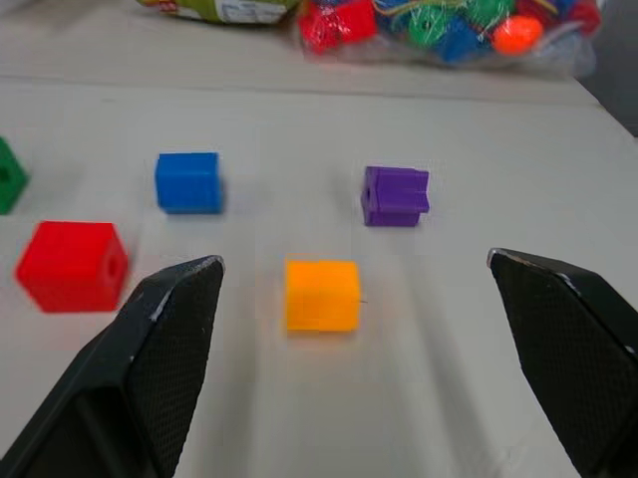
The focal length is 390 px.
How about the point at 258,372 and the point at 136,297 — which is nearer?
the point at 136,297

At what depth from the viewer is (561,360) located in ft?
0.24

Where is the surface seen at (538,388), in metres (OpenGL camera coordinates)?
(0.047, -0.033, -0.081)

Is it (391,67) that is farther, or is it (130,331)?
(391,67)

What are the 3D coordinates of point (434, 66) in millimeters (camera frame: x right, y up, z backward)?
(132, 193, -441)

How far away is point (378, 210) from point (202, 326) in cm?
14.4

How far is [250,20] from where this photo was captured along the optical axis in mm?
416

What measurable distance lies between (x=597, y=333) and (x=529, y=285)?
0.068ft

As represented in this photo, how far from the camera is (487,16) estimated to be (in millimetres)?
378

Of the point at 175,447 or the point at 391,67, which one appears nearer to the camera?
the point at 175,447

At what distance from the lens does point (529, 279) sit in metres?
0.08

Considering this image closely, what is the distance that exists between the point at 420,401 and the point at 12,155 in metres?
0.25

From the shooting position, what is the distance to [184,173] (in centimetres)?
19.3

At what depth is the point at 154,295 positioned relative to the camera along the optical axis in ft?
0.23

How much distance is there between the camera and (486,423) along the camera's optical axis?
0.527ft

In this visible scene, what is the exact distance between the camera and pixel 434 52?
0.39 m

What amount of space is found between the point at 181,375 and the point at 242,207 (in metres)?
0.17

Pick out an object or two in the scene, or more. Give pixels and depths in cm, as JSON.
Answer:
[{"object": "yellow-orange block", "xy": [322, 294], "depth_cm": 16.0}]
